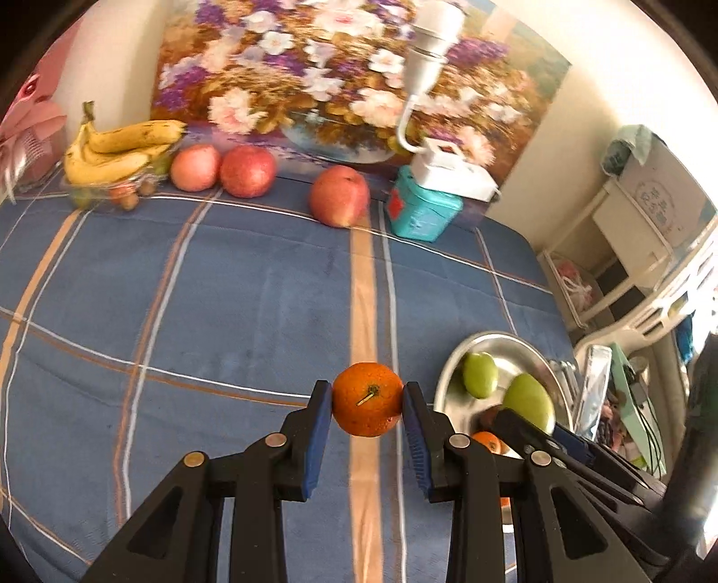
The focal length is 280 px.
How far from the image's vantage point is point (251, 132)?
12.23 inches

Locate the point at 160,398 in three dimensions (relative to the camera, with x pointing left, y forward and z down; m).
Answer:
(0.172, 0.182, 0.070)

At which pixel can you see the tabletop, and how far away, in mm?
[201, 291], 242 mm

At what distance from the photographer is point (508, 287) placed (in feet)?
1.388

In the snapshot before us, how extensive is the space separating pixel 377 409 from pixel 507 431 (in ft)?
0.294

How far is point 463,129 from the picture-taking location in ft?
1.071

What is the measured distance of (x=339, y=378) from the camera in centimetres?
13.0

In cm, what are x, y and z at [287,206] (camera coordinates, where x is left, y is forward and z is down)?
(10.1, 34.1, -14.6)

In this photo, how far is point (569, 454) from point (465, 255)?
0.348 m

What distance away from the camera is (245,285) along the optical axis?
262 mm

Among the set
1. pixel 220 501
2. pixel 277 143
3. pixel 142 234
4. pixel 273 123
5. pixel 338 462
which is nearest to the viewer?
pixel 220 501

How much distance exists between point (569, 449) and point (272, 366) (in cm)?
24.7

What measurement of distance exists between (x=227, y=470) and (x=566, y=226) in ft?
2.416

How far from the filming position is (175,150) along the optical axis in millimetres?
263

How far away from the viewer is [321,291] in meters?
0.287

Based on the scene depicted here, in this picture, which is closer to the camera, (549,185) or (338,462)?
(338,462)

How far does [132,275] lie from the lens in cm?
21.9

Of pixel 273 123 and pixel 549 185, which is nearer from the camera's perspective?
pixel 273 123
